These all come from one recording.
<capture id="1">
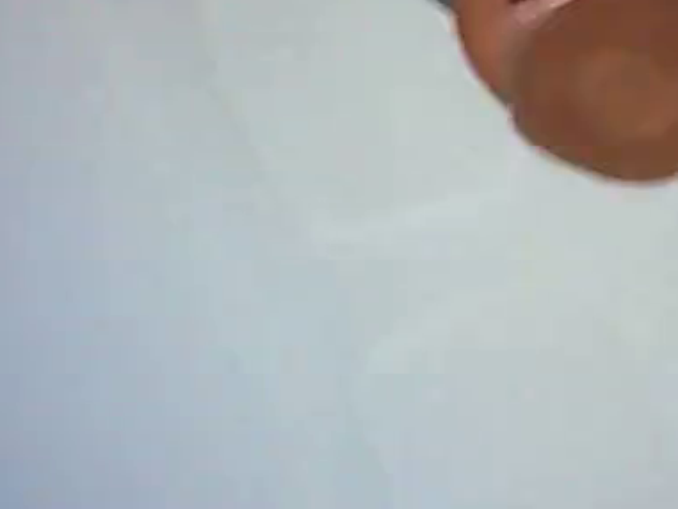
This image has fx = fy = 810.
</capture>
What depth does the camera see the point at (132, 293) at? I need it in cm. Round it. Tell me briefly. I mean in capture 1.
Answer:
22 cm or so.
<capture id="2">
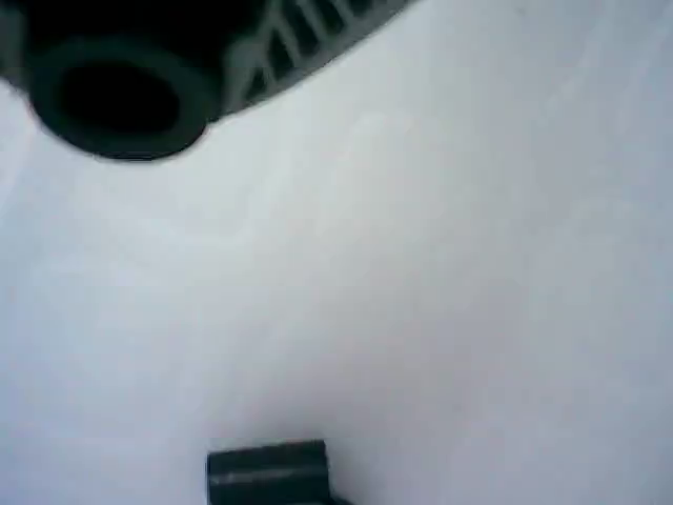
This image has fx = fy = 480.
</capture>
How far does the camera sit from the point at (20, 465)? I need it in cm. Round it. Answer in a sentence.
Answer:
It's 27 cm away.
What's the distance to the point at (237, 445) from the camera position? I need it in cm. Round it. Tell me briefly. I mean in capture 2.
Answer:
Around 28 cm.
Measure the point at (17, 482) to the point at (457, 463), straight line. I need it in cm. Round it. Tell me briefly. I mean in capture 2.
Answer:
approx 26 cm
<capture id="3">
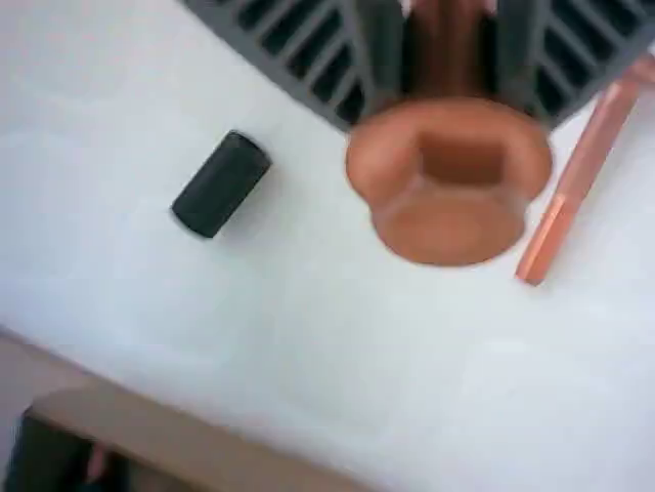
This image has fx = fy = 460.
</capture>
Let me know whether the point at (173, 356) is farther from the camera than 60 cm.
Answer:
no
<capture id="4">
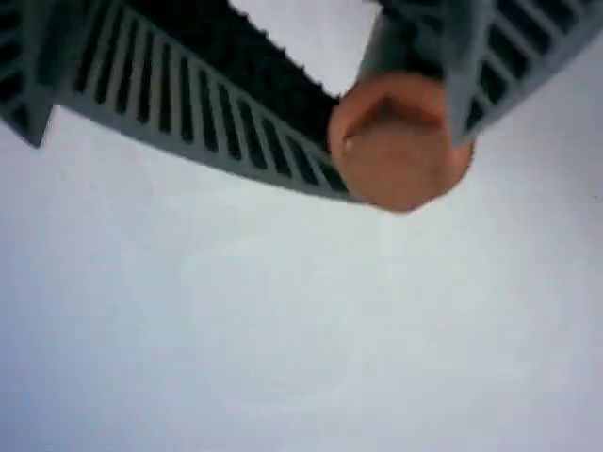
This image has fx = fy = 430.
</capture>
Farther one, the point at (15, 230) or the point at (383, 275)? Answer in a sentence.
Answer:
The point at (383, 275) sits farther back.
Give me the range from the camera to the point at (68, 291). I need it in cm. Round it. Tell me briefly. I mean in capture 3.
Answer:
Roughly 26 cm.
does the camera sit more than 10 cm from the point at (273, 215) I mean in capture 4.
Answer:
yes
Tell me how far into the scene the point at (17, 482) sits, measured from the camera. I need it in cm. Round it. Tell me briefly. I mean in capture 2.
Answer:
27 cm or so.
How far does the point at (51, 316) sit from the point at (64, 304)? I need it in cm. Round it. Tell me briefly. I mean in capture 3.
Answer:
Around 1 cm, point to point.
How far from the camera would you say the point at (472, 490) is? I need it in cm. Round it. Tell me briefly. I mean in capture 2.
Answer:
Close to 29 cm.
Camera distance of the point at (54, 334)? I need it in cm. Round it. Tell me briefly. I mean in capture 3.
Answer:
Roughly 26 cm.
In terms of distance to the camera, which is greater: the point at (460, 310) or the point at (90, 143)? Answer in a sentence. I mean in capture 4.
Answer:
The point at (460, 310) is further.
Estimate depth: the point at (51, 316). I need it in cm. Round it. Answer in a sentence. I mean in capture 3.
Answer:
That's 25 cm.
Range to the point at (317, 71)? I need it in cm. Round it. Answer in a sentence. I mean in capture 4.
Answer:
It's 26 cm away.
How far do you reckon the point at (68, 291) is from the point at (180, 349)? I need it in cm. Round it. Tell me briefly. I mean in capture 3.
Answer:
Around 7 cm.
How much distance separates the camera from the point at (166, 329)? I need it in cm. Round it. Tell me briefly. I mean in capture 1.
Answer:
Depth: 22 cm.
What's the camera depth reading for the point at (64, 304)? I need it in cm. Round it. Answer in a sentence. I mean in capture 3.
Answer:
That's 26 cm.
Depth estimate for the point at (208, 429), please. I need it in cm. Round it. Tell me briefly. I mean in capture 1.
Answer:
22 cm or so.
